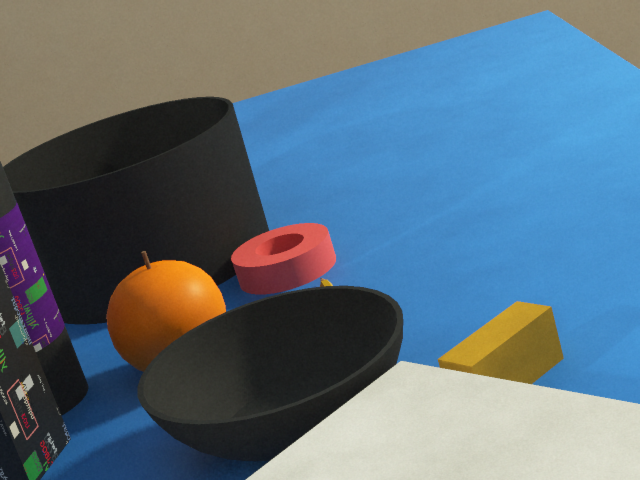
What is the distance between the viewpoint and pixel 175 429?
1.761 ft

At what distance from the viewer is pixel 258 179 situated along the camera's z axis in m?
0.990

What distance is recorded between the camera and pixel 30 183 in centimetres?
87.1

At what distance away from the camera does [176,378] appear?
1.982ft

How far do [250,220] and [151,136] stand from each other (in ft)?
0.454

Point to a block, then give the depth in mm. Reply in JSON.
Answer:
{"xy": [510, 345], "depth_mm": 548}

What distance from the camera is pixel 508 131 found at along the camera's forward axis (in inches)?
36.27

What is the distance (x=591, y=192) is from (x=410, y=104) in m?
0.338

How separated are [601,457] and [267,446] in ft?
0.524

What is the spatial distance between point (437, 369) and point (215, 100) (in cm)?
39.6

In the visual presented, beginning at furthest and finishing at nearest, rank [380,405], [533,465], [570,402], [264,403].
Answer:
[264,403] → [380,405] → [570,402] → [533,465]

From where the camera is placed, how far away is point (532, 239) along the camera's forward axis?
71.6cm

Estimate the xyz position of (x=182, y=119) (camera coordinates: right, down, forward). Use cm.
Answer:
(-10.0, -8.8, 89.6)

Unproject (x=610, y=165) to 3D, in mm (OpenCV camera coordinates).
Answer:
(188, -48, 793)

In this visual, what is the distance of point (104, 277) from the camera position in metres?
0.772

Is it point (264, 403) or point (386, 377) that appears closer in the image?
point (386, 377)

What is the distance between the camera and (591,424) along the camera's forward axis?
44.5 centimetres

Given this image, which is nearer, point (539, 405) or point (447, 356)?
point (539, 405)
